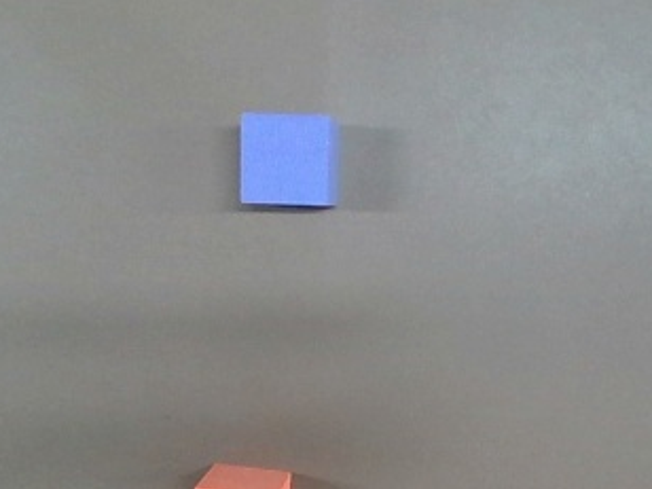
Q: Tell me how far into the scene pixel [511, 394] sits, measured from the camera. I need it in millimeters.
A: 615 millimeters
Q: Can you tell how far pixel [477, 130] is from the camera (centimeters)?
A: 60.8 centimeters
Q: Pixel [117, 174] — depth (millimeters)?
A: 646 millimeters
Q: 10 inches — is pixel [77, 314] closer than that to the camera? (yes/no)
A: no
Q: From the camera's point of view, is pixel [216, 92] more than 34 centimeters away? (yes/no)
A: yes
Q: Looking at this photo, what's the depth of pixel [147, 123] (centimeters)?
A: 64.1 centimeters
